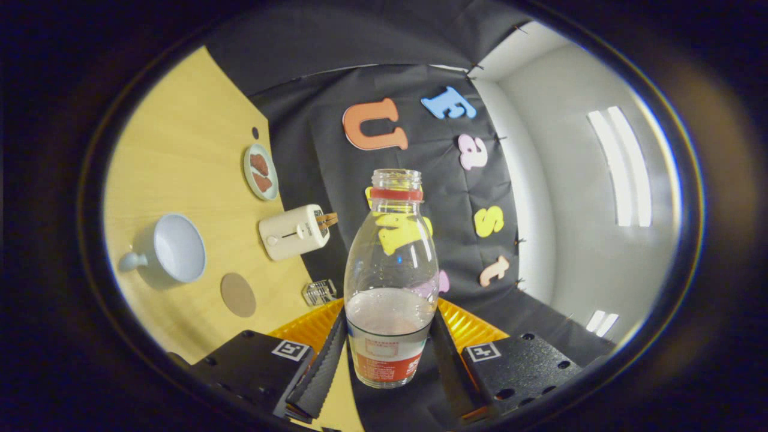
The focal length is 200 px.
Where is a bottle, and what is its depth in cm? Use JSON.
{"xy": [390, 276], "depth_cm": 10.0}
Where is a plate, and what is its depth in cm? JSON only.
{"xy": [254, 150], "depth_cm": 49.4}
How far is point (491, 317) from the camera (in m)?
1.05
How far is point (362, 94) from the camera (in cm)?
79.0
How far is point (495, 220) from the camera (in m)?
1.13
